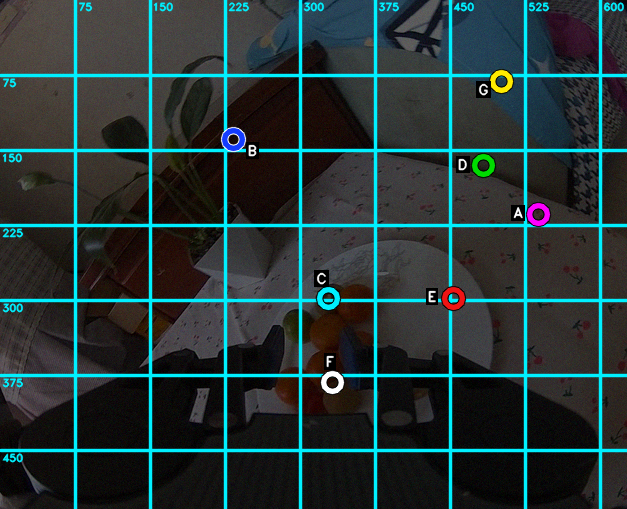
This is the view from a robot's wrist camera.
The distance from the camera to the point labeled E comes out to 195 millimeters.
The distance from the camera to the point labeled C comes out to 251 millimeters.
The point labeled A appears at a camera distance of 190 millimeters.
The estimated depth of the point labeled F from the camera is 198 millimeters.
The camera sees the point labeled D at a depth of 288 millimeters.
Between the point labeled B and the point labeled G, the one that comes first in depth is the point labeled G.
